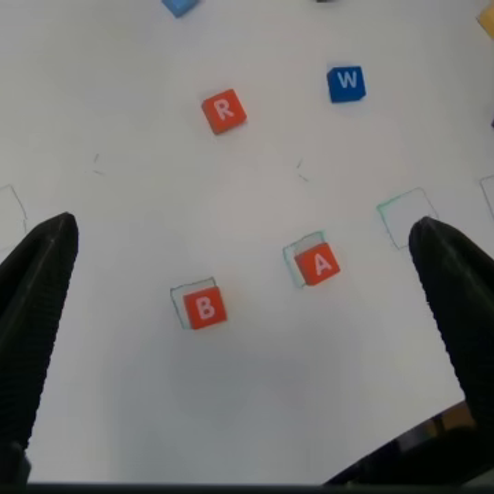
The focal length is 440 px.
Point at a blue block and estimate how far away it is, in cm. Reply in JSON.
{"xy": [343, 76], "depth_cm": 41.8}
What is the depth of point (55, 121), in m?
0.38
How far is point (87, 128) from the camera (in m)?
0.38
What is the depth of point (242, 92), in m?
0.41
